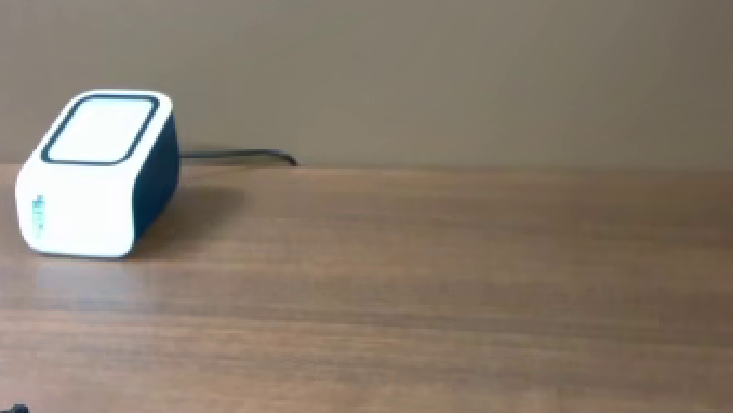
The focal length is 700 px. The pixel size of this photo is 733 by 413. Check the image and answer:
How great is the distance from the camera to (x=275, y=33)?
0.586m

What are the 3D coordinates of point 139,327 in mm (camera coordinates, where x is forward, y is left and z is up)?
(432, 138, -74)

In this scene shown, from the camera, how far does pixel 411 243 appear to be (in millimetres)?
512

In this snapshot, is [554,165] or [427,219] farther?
[554,165]

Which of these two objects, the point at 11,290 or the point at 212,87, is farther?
the point at 212,87

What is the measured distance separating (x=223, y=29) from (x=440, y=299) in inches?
11.89

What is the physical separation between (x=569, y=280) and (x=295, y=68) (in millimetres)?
290

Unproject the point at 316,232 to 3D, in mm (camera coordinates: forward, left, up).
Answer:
(533, 37, -19)

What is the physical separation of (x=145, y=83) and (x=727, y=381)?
502mm

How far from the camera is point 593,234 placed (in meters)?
0.517

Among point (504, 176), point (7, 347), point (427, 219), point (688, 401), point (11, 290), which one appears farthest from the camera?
point (504, 176)

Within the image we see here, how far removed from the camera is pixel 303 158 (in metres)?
0.639

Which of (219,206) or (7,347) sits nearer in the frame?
(7,347)

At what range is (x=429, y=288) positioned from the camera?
1.510 feet

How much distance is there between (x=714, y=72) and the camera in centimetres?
56.6

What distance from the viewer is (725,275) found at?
18.22 inches

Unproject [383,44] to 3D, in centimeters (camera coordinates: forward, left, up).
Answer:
(58.2, -1.5, 13.5)

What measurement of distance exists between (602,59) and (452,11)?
12.9 cm

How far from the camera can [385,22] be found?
57.3 centimetres

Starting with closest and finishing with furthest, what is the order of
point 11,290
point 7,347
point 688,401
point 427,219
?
point 688,401 < point 7,347 < point 11,290 < point 427,219

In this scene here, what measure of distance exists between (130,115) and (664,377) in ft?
1.345

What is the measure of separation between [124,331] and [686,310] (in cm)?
34.5

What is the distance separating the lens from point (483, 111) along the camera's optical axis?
0.601 m
